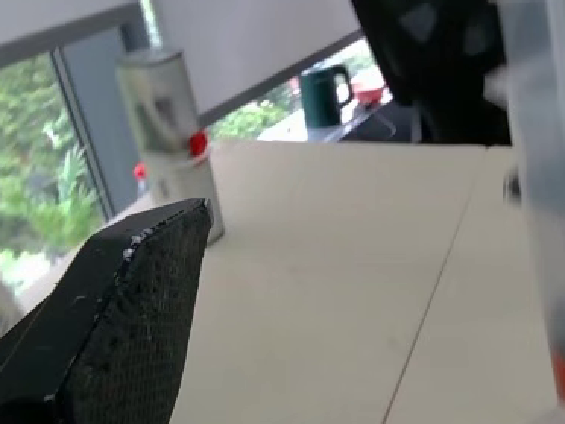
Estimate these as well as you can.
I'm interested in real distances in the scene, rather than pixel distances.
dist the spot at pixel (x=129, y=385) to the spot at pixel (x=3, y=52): 85 centimeters
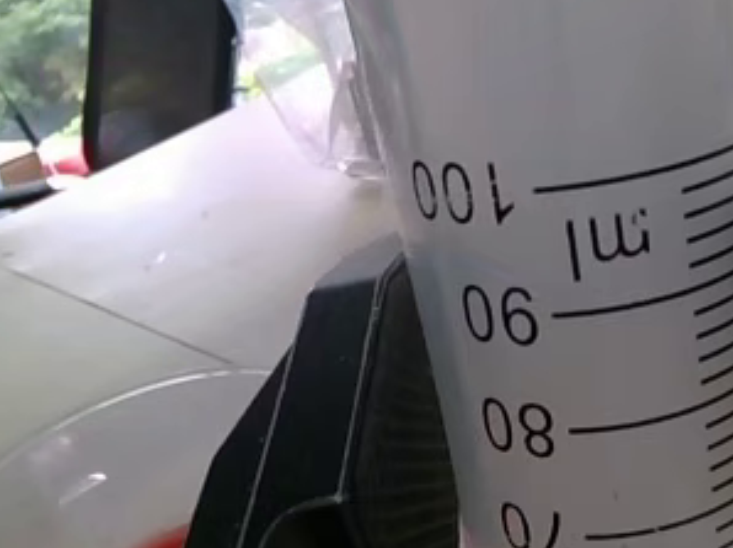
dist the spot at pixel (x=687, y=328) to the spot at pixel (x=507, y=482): 2 centimeters
